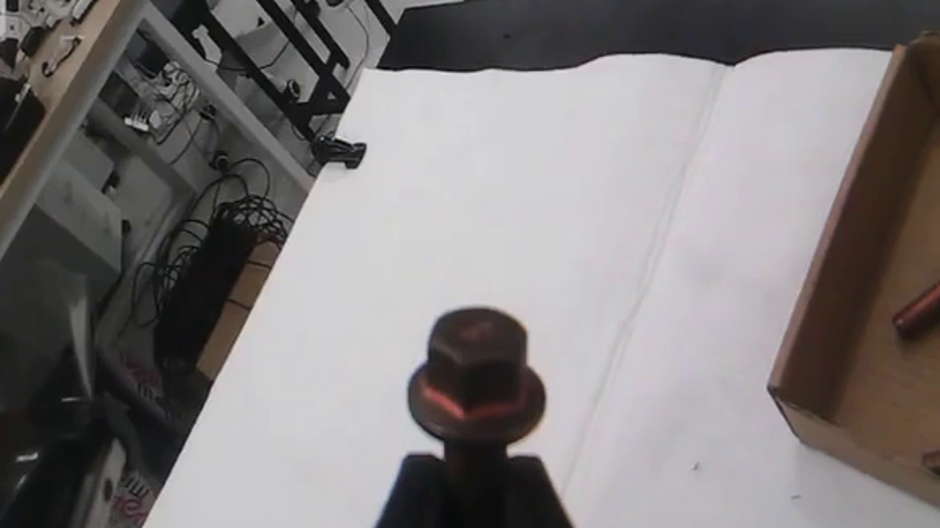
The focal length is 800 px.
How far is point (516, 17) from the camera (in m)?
0.615
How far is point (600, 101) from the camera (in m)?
0.509
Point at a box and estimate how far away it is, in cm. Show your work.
Pixel: (874, 399)
Edge pixels: (882, 85), (882, 480)
Span in pixels = 480 − 85 = 395 px
Actual span ≈ 16.0 cm
Distance = focal length × actual span / span in pixels = 800 × 16.0 / 395 = 32.4 cm
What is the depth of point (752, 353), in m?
0.365
